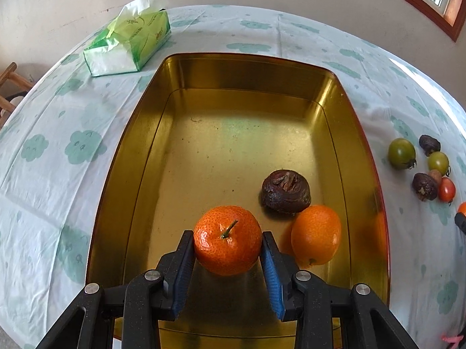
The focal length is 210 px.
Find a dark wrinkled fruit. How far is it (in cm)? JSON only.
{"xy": [286, 191], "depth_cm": 14.0}
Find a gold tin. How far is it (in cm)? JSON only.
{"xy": [115, 170], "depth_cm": 11.7}
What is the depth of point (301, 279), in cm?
7.3
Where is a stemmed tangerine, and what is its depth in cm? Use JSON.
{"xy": [227, 240], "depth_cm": 10.2}
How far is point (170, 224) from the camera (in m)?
0.15
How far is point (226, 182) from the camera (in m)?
0.17
